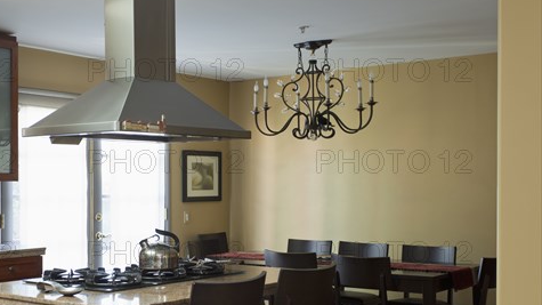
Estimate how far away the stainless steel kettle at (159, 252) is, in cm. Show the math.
Opposite edges: (158, 228), (158, 270)
Actual size ≈ 21.6 cm
Size in pixels = 270 - 228 = 42 px
Focal length ≈ 730 px
Depth = focal length * actual size / size in pixels = 730 * 21.6 / 42 = 375.4 cm
